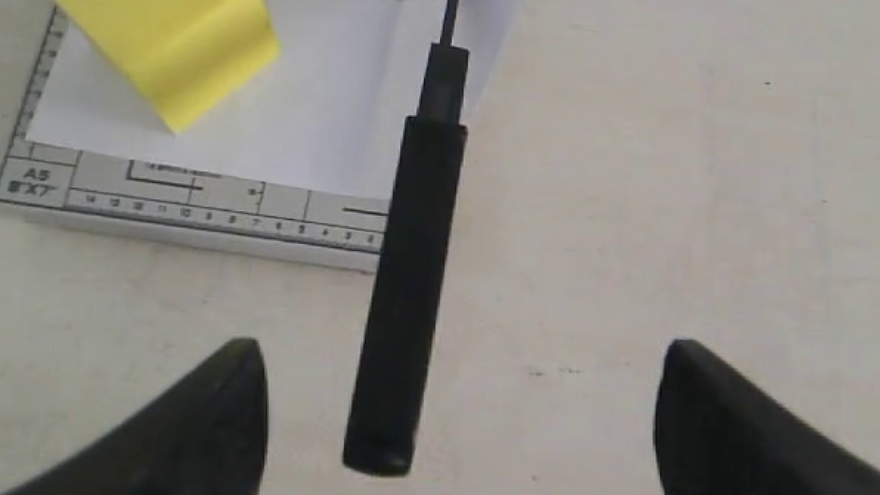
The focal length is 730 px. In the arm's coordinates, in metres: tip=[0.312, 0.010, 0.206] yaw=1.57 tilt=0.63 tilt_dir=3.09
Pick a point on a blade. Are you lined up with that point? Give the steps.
Blade: at (406, 313)
Spot straight below the gripper: (436, 400)
Gap right in the picture ≈ -0.012 m
Gap up in the picture ≈ 0.021 m
Picture right, in the arm's axes = (cos(yaw), sin(yaw)) = (cos(1.57), sin(1.57)) = (0.001, 1.000)
Picture up, in the arm's axes = (-sin(yaw), cos(yaw)) = (-1.000, 0.001)
Move = gap right × picture right + gap up × picture up = -0.012 × (0.001, 1.000) + 0.021 × (-1.000, 0.001) = (-0.021, -0.012) m
Target = tip + move = (0.312, 0.010) + (-0.021, -0.012) = (0.291, -0.002) m
Length of the move = √((-0.021)² + (-0.012)²) = 0.024 m
Lined up (within 0.02 m)? 0.024 ≥ 0.02, so no
